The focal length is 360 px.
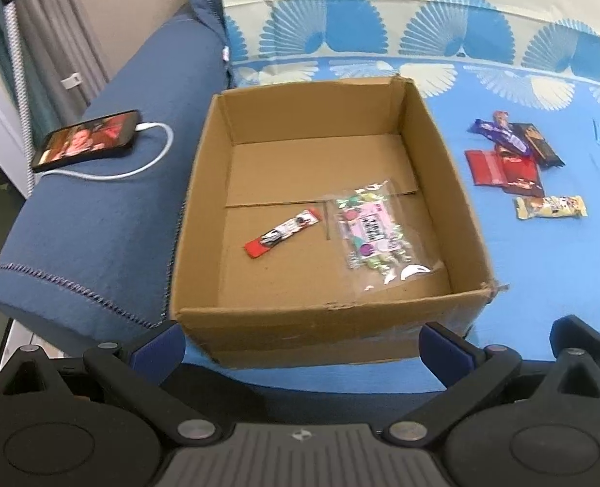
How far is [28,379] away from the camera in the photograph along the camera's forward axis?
0.245ft

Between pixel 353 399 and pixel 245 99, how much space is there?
16.51 inches

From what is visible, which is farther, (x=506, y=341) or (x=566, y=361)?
(x=506, y=341)

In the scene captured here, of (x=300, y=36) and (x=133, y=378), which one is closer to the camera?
(x=133, y=378)

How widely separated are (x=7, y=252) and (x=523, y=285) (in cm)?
62.0

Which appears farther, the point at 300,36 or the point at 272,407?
the point at 300,36

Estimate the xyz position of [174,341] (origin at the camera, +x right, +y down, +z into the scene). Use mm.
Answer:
(-47, 37, 126)

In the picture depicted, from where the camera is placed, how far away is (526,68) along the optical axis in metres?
0.64

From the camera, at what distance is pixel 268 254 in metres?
0.43

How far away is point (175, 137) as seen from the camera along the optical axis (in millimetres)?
452

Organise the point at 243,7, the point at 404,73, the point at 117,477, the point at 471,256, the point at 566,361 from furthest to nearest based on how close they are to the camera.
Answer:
1. the point at 404,73
2. the point at 243,7
3. the point at 471,256
4. the point at 566,361
5. the point at 117,477

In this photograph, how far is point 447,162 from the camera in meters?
0.36

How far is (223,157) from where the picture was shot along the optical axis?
1.596ft

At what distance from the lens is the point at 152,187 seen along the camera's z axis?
400 mm

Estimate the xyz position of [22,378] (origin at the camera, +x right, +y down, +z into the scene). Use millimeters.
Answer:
(-77, 38, 72)

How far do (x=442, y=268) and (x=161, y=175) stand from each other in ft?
1.16

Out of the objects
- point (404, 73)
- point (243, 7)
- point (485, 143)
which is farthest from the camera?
point (404, 73)

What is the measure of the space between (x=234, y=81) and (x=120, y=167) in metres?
0.43

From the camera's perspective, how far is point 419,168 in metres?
0.46

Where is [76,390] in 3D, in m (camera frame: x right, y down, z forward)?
(-0.064, 0.043, 0.083)

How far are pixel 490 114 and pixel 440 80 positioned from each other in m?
0.13

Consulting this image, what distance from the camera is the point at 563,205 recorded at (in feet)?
1.40

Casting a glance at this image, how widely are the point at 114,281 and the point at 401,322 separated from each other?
0.28m
